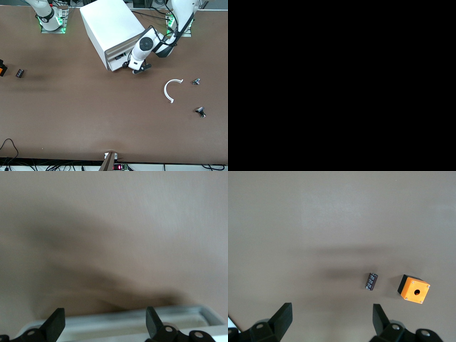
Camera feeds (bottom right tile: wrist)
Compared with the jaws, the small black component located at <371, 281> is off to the right.
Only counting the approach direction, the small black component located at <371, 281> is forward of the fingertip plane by 350 mm.
